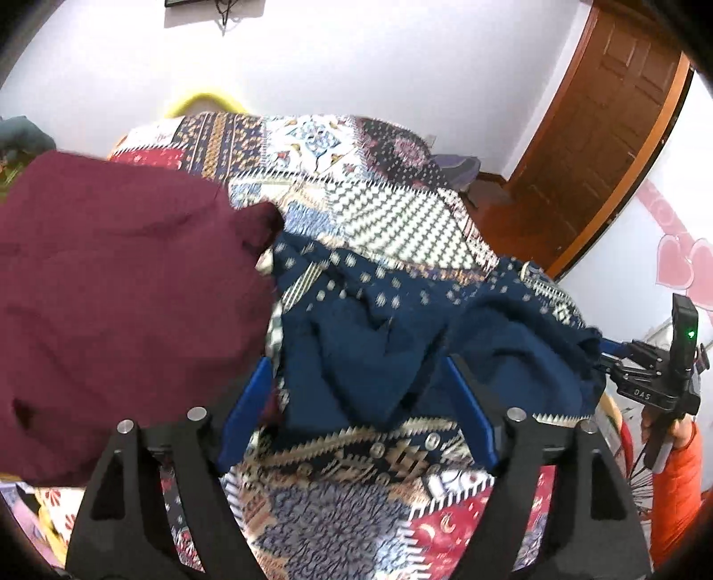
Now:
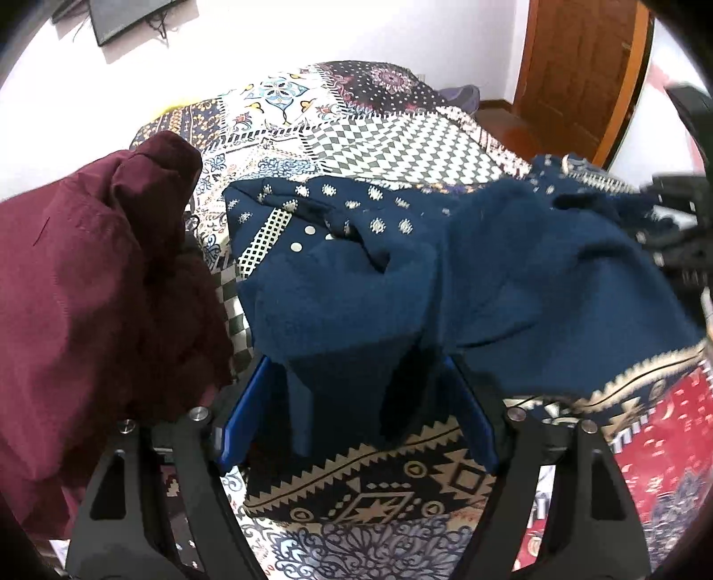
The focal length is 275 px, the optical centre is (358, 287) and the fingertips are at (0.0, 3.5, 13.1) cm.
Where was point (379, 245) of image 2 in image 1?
[379, 314]
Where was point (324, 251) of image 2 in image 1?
[341, 306]
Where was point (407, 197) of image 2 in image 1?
[399, 278]
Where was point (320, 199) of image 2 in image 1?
[344, 268]
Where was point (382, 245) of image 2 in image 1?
[381, 315]
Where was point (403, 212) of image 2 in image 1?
[395, 291]
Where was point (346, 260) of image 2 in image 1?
[355, 316]
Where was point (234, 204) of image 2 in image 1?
[281, 249]
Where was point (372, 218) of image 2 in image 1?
[377, 294]
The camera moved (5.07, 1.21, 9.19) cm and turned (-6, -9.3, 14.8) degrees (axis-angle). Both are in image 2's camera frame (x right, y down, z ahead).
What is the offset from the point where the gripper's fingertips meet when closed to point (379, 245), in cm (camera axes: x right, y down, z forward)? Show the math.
Match in image 1: (379, 314)
Lens distortion: small
With the camera's turn undone = (379, 314) rotated by (6, 9.3, -14.8) degrees = (427, 273)
Parallax in x = 427 − 379 = 48 px
Pixels from centre = 427 − 358 = 69 px
Depth = (focal length × move right − pixels from centre × move ahead) / parallax = (275 × 5.07 − 69 × 9.19) / 48 = (1394.25 − 634.11) / 48 = 760.14 / 48 = 15.8 cm
Right of the camera = (x − centre x) × depth / focal length = (379 − 358) × 15.8 / 275 = 1.2 cm
Down from the camera = (y − centre y) × depth / focal length = (245 − 287) × 15.8 / 275 = -2.4 cm
From the fingertips = (right, down, depth) − fingertips = (1.2, -2.4, 15.8) − (0.0, 3.5, 13.1) = (1.2, -5.9, 2.7) cm
Is that point where the fingertips would close? no
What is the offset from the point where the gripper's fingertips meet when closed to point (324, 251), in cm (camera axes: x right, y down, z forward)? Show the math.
Match in image 1: (341, 306)
Lens distortion: small
With the camera's turn undone = (341, 306) rotated by (6, 9.3, -14.8) degrees = (387, 275)
Parallax in x = 387 − 324 = 63 px
Pixels from centre = 387 − 358 = 29 px
Depth = (focal length × move right − pixels from centre × move ahead) / parallax = (275 × 5.07 − 29 × 9.19) / 63 = (1394.25 − 266.51) / 63 = 1127.74 / 63 = 17.9 cm
Right of the camera = (x − centre x) × depth / focal length = (324 − 358) × 17.9 / 275 = -2.2 cm
Down from the camera = (y − centre y) × depth / focal length = (251 − 287) × 17.9 / 275 = -2.3 cm
From the fingertips = (right, down, depth) − fingertips = (-2.2, -2.3, 17.9) − (0.0, 3.5, 13.1) = (-2.2, -5.8, 4.8) cm
Is that point where the fingertips would close? no
